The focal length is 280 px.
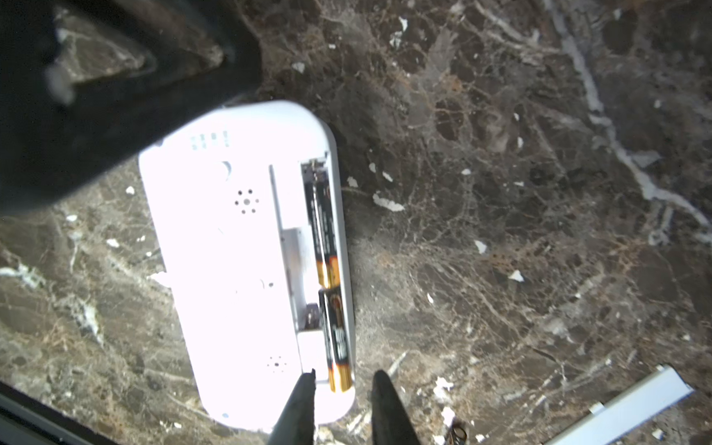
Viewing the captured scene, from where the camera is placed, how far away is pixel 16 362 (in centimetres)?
17.2

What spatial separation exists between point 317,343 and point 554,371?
0.158 meters

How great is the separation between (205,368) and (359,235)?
9.7cm

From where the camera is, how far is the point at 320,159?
0.344 feet

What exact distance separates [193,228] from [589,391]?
9.80 inches

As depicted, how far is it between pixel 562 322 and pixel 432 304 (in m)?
0.079

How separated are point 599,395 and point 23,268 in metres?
0.372

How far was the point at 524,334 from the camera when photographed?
174 mm

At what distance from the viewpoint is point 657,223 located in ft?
0.528

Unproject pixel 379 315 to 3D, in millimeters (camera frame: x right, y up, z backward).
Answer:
(14, -53, -169)

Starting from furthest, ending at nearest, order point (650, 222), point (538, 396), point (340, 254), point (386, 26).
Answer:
point (538, 396) → point (650, 222) → point (386, 26) → point (340, 254)

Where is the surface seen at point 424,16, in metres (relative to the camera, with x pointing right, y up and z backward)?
(0.032, 0.092, -0.136)

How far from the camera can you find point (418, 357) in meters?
0.176

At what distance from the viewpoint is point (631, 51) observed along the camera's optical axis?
0.466ft

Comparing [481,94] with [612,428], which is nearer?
[481,94]

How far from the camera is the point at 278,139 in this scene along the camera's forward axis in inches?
4.04

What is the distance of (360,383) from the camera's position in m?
0.180

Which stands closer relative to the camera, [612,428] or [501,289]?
[501,289]

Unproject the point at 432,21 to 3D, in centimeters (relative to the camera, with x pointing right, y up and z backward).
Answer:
(3.6, 9.0, -13.7)

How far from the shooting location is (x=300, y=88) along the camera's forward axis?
141 mm

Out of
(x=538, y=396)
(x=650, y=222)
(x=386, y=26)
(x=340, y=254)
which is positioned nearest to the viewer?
(x=340, y=254)

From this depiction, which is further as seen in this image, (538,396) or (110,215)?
(538,396)

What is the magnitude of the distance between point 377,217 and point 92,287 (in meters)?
0.182
